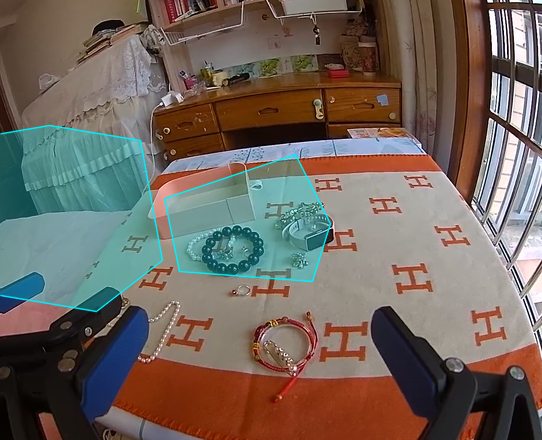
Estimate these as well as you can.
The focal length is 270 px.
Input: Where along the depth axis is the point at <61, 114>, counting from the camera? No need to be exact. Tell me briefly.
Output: Around 1282 mm.
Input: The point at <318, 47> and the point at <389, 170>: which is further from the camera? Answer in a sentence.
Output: It's the point at <318, 47>.
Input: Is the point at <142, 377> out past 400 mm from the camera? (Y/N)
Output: N
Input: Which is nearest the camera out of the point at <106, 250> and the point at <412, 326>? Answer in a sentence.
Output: The point at <412, 326> is closer to the camera.
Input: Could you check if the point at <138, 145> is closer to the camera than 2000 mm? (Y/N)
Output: Y
